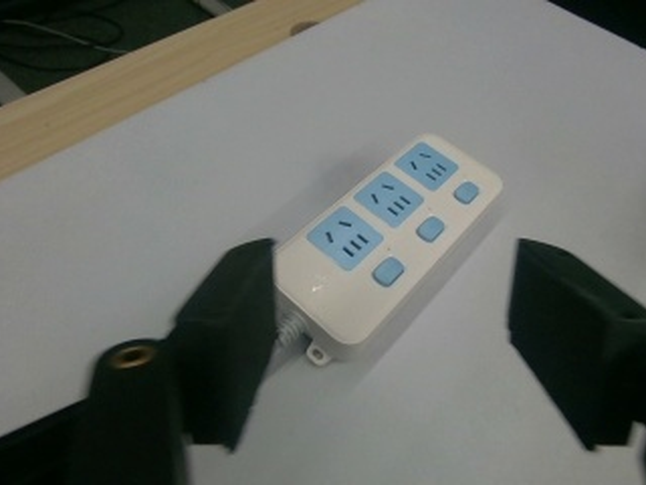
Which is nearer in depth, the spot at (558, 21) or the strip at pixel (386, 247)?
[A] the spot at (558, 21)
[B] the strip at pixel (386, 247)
B
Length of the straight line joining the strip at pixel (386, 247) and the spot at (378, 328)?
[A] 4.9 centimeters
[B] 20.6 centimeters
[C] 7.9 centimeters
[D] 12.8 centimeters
A
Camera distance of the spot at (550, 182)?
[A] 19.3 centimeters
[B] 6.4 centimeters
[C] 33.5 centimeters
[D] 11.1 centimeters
C
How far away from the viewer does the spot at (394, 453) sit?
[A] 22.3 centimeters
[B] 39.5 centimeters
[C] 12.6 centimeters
A
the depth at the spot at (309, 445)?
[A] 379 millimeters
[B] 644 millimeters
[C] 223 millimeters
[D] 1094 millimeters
C
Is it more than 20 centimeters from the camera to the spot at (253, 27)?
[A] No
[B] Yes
B
